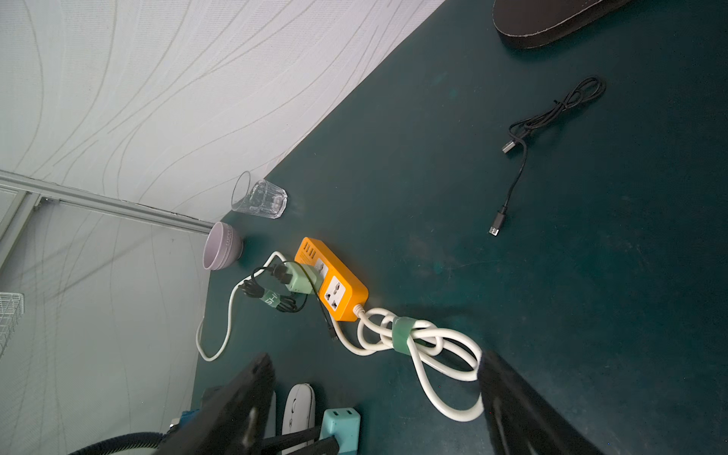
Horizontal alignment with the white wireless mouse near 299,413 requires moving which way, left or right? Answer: left
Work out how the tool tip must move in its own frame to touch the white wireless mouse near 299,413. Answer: 10.3 cm left, 29.2 cm down, 14.3 cm forward
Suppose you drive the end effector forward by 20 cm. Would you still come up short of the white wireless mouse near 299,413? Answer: no
